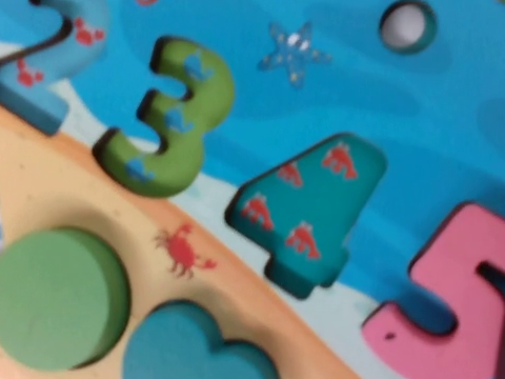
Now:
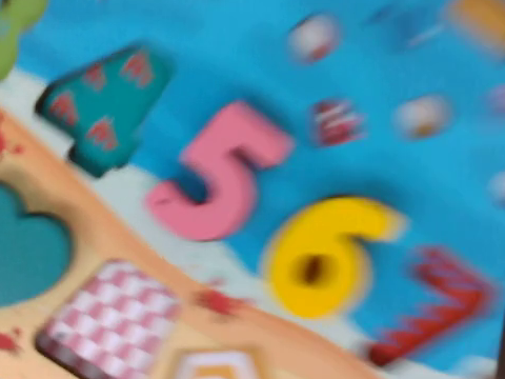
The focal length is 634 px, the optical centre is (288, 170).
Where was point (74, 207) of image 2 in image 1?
[274, 335]
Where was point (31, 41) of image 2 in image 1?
[218, 139]
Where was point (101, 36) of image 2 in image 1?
[297, 126]
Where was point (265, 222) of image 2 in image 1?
out of view
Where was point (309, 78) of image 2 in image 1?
out of view
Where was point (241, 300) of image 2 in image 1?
out of view
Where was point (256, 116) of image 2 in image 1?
out of view
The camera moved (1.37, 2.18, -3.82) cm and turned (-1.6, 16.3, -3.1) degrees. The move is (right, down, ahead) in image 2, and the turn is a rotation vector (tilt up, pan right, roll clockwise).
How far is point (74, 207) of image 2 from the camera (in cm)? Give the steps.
Match in image 1: (274, 335)
Lens distortion: small
Without the rotation = (274, 335) rotated by (1.6, -16.3, 3.1) degrees = (79, 318)
Disparity in y = 318 − 207 = 111 px
Pixels from centre = 318 − 170 = 148 px
Depth = (focal length × move down − pixels from centre × move ahead) / disparity = (634 × 2.18 − 148 × (-3.82)) / 111 = (1382.12 − (-565.36)) / 111 = 1947.48 / 111 = 17.5 cm
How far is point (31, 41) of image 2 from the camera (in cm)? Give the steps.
Match in image 1: (218, 139)
Lens distortion: small
Without the rotation = (218, 139) rotated by (1.6, -16.3, 3.1) degrees = (26, 109)
Disparity in y = 109 − 41 = 68 px
Pixels from centre = 109 − 170 = -61 px
Depth = (focal length × move down − pixels from centre × move ahead) / disparity = (634 × 2.18 − (-61) × (-3.82)) / 68 = (1382.12 − 233.02) / 68 = 1149.1 / 68 = 16.9 cm
